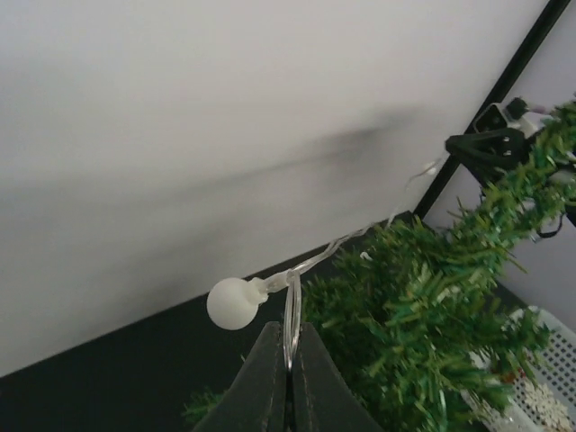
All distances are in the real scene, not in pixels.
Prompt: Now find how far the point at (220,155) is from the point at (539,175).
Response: 321 millimeters

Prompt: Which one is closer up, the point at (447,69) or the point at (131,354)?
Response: The point at (131,354)

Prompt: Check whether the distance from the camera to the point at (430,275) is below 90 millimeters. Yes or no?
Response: No

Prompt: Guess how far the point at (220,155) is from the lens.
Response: 418 millimeters

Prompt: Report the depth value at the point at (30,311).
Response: 390 millimeters

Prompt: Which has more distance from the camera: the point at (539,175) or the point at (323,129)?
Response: The point at (323,129)

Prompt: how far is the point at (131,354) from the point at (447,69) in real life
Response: 693 millimeters

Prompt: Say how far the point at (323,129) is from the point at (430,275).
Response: 354 millimeters

